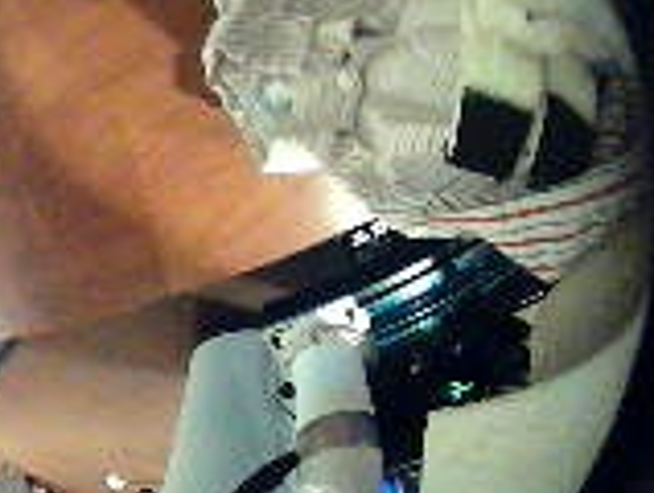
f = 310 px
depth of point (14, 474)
253.0 centimetres

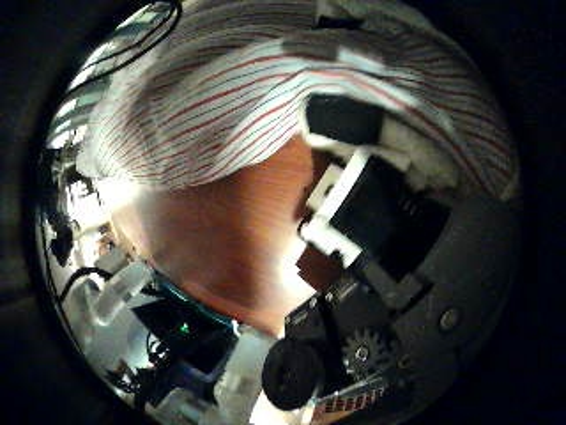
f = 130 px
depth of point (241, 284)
10.2 centimetres

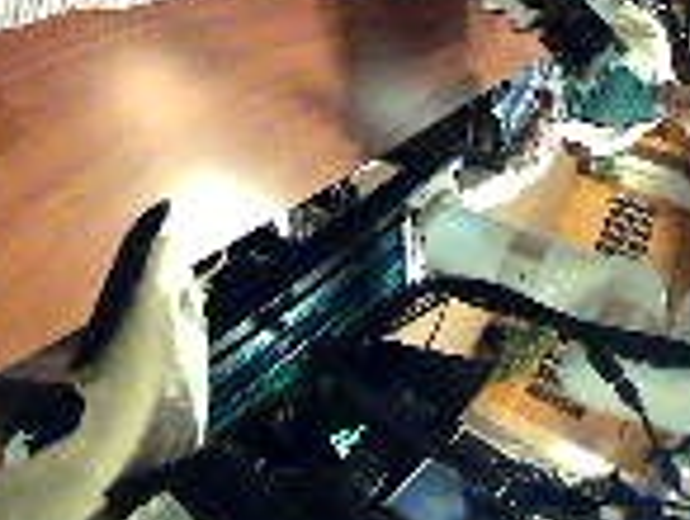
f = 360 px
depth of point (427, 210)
46.3 centimetres

